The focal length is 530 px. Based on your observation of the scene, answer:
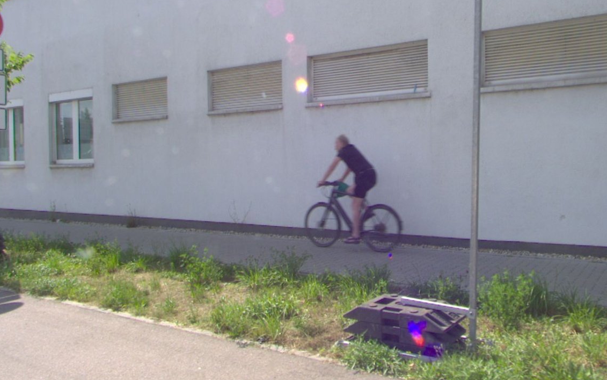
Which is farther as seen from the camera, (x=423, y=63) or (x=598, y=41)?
(x=423, y=63)

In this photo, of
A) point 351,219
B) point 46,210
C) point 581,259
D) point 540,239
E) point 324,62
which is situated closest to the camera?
point 581,259

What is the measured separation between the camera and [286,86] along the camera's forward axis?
9942mm

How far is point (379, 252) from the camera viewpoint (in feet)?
26.3

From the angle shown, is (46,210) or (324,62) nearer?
(324,62)

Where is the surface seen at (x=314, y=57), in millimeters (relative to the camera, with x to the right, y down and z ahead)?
(222, -2345, 9631)

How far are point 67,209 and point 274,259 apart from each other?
8949mm

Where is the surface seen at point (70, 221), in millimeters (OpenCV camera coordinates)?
(-5953, 758, 14212)

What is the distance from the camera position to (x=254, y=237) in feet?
33.2

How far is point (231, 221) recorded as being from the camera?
1096cm

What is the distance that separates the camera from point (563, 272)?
6.18 meters

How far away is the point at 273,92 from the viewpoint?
33.8 feet

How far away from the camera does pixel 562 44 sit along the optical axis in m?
7.15

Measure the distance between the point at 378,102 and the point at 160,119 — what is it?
5.56 metres

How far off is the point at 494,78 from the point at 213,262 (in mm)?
4880

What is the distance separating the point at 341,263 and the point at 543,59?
4.04m

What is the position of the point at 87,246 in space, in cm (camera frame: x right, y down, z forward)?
(-342, 87, 877)

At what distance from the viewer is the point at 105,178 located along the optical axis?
13407mm

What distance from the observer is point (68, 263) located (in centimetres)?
787

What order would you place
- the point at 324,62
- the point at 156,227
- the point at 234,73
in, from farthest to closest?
the point at 156,227, the point at 234,73, the point at 324,62

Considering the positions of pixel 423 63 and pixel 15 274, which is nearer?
pixel 15 274

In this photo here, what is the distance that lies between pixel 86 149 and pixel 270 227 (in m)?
6.51

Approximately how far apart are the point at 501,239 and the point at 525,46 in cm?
277
